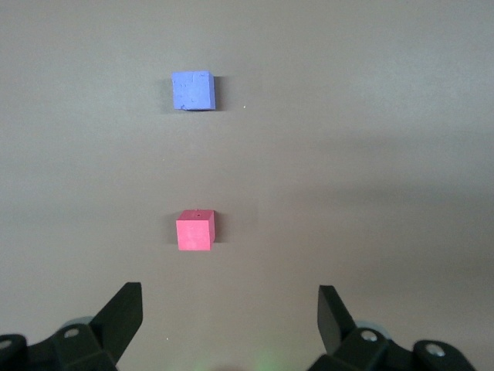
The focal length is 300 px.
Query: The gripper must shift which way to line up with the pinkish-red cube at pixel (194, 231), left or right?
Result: left
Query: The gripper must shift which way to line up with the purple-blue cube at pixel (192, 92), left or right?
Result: left
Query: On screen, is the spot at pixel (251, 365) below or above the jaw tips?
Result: below
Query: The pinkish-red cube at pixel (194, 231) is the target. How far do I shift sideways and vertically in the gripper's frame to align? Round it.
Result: 9 centimetres to the left / 5 centimetres down
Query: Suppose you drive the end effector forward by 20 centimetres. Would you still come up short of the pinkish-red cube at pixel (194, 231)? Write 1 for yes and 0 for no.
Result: 1
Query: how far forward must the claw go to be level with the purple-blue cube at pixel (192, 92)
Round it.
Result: roughly 34 centimetres
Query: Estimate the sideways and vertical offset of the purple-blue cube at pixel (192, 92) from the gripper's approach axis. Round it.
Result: 8 centimetres to the left / 19 centimetres up
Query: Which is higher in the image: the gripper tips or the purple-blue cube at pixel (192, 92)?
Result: the purple-blue cube at pixel (192, 92)
